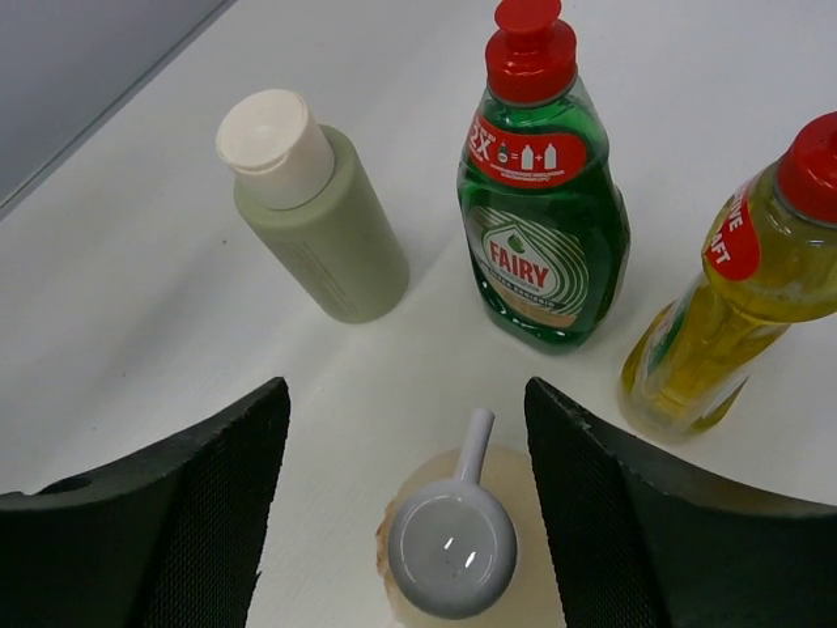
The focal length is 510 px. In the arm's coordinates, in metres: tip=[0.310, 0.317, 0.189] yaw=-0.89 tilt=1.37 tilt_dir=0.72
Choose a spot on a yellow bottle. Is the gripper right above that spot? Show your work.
Yellow bottle: pixel (768, 278)
Spot straight below the gripper: (467, 489)
Error right in the image ≈ 0.110 m
Error up in the image ≈ 0.031 m
Image right, in the arm's axes = (cos(yaw), sin(yaw)) = (cos(-0.89), sin(-0.89)) = (0.629, -0.777)
Image up, in the arm's axes = (-sin(yaw), cos(yaw)) = (0.777, 0.629)
Move = error right · image right + error up · image up = 0.110 · (0.629, -0.777) + 0.031 · (0.777, 0.629) = (0.093, -0.066) m
New position = tip + move = (0.310, 0.317) + (0.093, -0.066) = (0.403, 0.251) m
Distance to move = √(0.093² + (-0.066)²) = 0.114 m
Lined up (within 0.02 m)? 0.114 ≥ 0.02, so no
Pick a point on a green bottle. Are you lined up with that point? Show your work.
Green bottle: pixel (547, 232)
Spot straight below the gripper: (467, 489)
Error right in the image ≈ 0.052 m
Error up in the image ≈ 0.083 m
Image right, in the arm's axes = (cos(yaw), sin(yaw)) = (cos(-0.89), sin(-0.89)) = (0.629, -0.777)
Image up, in the arm's axes = (-sin(yaw), cos(yaw)) = (0.777, 0.629)
Move = error right · image right + error up · image up = 0.052 · (0.629, -0.777) + 0.083 · (0.777, 0.629) = (0.097, 0.012) m
New position = tip + move = (0.310, 0.317) + (0.097, 0.012) = (0.407, 0.329) m
Distance to move = √(0.097² + 0.012²) = 0.098 m
Lined up (within 0.02 m)? 0.098 ≥ 0.02, so no
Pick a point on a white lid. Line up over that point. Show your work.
White lid: pixel (271, 143)
Spot straight below the gripper: (467, 489)
Error right in the image ≈ -0.066 m
Error up in the image ≈ 0.127 m
Image right, in the arm's axes = (cos(yaw), sin(yaw)) = (cos(-0.89), sin(-0.89)) = (0.629, -0.777)
Image up, in the arm's axes = (-sin(yaw), cos(yaw)) = (0.777, 0.629)
Move = error right · image right + error up · image up = -0.066 · (0.629, -0.777) + 0.127 · (0.777, 0.629) = (0.057, 0.131) m
New position = tip + move = (0.310, 0.317) + (0.057, 0.131) = (0.367, 0.448) m
Distance to move = √(0.057² + 0.131²) = 0.143 m
Lined up before moving (within 0.02 m)? 0.143 ≥ 0.02, so no
